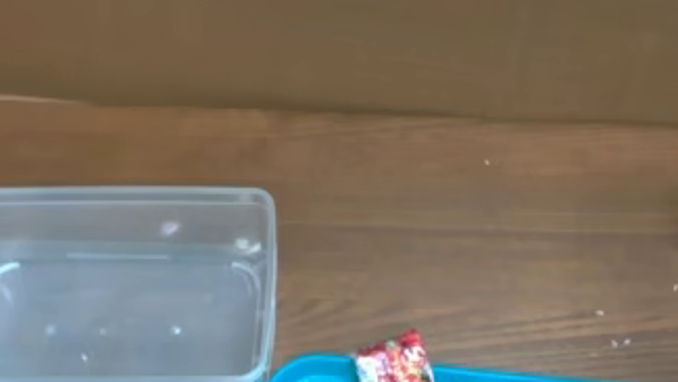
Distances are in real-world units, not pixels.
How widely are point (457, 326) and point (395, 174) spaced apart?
0.195 meters

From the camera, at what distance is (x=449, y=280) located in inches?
26.71

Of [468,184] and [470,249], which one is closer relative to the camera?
[470,249]

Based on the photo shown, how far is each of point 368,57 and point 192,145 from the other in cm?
22.4

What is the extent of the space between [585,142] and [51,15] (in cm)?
61.8

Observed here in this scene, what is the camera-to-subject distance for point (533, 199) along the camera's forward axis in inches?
29.25

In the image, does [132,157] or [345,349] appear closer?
[345,349]

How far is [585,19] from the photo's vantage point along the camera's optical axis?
0.701m

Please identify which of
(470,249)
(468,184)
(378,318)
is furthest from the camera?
(468,184)

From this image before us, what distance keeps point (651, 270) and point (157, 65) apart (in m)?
0.584

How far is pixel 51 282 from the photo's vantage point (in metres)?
0.665

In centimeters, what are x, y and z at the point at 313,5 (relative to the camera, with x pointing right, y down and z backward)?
(-2.6, -19.1, -70.9)

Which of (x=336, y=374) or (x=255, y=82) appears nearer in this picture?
(x=336, y=374)

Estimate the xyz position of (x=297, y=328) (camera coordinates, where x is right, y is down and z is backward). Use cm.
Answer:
(-4.0, 13.2, -64.5)

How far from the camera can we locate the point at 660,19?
694mm

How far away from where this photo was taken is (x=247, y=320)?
64.2cm

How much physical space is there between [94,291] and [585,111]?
58.1cm

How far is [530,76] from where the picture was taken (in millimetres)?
764

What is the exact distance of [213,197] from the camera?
0.614 meters

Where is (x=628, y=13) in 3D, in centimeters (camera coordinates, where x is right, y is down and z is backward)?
(29.3, -17.9, -69.1)

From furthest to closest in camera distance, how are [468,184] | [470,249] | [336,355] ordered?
1. [468,184]
2. [470,249]
3. [336,355]

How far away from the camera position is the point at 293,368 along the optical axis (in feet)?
1.971

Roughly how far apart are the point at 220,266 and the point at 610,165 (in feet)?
1.478
